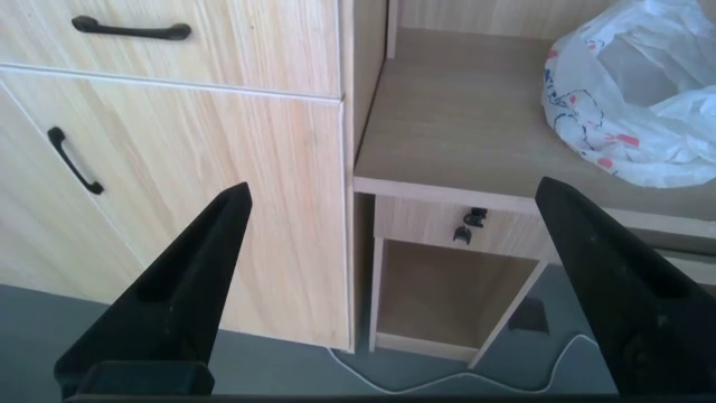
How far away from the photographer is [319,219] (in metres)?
0.55

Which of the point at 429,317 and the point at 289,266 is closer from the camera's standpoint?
the point at 289,266

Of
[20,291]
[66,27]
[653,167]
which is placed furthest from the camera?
[20,291]

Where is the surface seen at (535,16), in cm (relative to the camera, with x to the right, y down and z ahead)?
(33.7, -36.8, 69.2)

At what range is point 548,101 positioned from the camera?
53.1cm

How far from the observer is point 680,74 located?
559 millimetres

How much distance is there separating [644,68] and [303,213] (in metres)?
0.61

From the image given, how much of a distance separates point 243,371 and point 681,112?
101.4cm

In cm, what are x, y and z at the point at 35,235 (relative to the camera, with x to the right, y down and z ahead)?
(-66.6, 5.5, 74.4)

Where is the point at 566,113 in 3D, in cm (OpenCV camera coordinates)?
(28.4, -13.0, 49.6)

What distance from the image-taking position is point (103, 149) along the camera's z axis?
50.6 cm

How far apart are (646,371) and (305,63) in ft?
1.18

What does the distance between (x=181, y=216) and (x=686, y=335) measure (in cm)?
63.0

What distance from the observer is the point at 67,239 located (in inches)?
28.55

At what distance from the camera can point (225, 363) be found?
3.173ft

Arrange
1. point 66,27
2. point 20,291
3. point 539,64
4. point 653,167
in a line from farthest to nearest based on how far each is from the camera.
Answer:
1. point 20,291
2. point 539,64
3. point 653,167
4. point 66,27

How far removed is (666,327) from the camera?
2.92 inches

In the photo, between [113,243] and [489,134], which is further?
[113,243]

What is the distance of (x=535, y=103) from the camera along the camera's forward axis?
579 millimetres

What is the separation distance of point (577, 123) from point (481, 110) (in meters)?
0.14

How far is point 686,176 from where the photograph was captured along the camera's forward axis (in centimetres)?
46.0

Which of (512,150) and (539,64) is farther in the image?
(539,64)

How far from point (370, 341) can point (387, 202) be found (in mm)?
543
